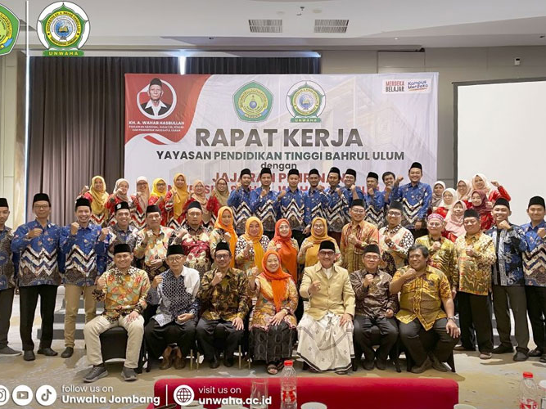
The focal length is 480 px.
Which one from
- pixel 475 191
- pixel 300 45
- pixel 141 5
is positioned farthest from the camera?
pixel 300 45

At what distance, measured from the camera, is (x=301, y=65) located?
300 inches

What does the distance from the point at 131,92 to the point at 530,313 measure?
548 centimetres

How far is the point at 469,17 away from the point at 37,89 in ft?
21.3

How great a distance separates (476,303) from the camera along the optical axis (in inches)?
171

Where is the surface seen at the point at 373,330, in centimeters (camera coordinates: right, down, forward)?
(82, 102, 395)

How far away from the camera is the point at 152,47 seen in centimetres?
753

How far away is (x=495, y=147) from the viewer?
22.0ft

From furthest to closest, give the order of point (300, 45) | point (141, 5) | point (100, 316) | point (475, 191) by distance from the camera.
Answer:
point (300, 45) > point (141, 5) > point (475, 191) > point (100, 316)

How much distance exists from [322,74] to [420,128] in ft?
5.01

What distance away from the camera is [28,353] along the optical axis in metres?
4.13

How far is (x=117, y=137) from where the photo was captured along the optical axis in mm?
7653

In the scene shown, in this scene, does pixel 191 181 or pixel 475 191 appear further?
pixel 191 181

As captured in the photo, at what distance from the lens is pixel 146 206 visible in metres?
5.61

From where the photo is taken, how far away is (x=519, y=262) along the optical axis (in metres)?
4.29

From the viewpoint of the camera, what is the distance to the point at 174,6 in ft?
20.2

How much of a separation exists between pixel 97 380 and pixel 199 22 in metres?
4.89

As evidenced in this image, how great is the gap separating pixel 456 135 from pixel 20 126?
676 cm

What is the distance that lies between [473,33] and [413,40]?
818mm

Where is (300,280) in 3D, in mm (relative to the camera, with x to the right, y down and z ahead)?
(268, 753, 4819)

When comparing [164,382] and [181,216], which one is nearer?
[164,382]

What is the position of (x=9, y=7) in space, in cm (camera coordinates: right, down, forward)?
(-337, -252, 617)

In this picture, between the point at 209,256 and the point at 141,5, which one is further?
the point at 141,5
